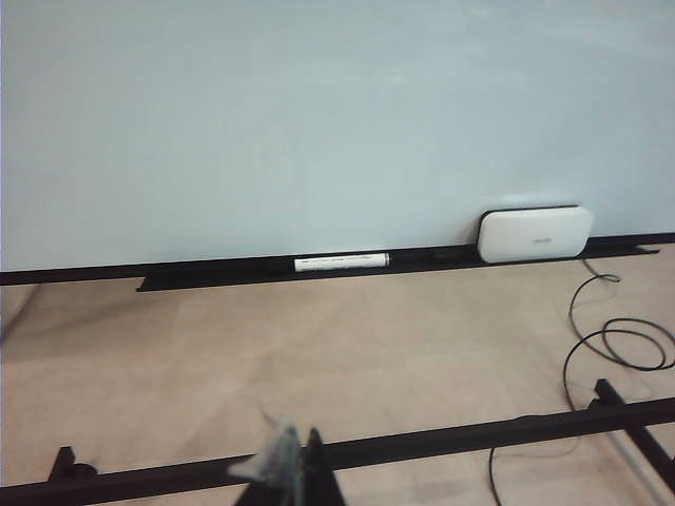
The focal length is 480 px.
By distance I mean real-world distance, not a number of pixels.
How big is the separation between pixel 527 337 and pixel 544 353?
0.08m

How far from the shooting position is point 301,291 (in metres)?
1.68

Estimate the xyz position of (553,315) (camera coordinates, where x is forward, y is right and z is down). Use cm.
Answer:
(157.1, 67.5, 20.1)

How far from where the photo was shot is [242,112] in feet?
1.50

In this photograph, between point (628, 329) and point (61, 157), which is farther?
point (628, 329)

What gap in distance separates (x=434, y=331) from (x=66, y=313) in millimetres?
1198

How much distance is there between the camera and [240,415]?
3.999ft

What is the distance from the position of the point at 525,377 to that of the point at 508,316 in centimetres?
27.5

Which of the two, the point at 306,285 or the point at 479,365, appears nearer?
the point at 479,365

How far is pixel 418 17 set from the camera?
17.18 inches

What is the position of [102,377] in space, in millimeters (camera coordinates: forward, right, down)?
(1335, -676, 344)

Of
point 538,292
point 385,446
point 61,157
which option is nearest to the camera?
point 61,157

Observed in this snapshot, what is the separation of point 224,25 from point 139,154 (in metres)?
0.14

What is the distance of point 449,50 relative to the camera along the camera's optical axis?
1.494 feet

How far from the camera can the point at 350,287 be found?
1710 mm

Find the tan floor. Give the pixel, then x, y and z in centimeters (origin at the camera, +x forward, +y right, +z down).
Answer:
[369,349], at (142.9, 6.9, 28.5)

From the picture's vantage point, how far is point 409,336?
4.845ft

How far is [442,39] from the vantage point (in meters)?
0.45
